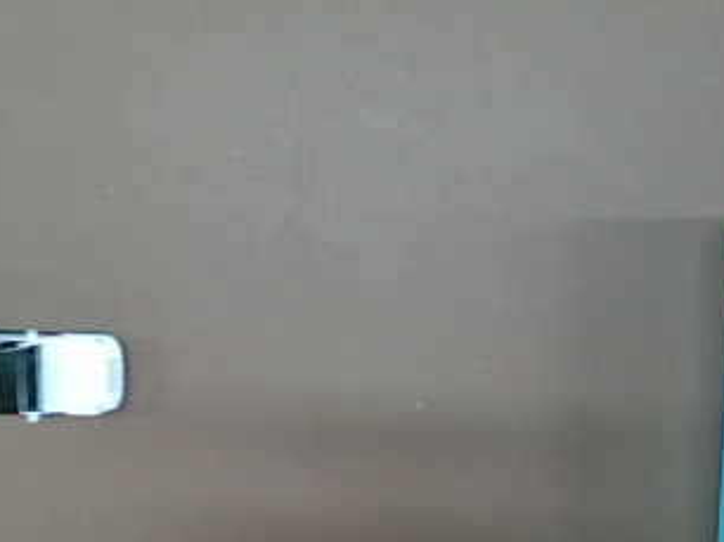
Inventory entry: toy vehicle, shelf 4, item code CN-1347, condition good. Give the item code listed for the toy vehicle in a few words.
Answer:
CN-1347
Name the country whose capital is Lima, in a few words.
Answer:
Peru
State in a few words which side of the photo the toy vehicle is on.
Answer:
The left side
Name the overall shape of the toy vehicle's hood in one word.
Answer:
Rectangular
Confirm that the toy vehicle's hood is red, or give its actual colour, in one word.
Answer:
White
I'm checking: the white jeep toy located at (15, 377) further than 40 inches from the camera? Answer yes or no.
Answer:
no
From the camera's point of view, is pixel (602, 223) more than 10 inches away? Answer yes or no.
Answer:
yes
how far is the white jeep toy located at (15, 377) from pixel (441, 320) in real life
No need to be exact. Write numbers in words.
Answer:
ten inches
depth of pixel (107, 334)
No need to be exact. Write numbers in words.
Answer:
twenty-three inches
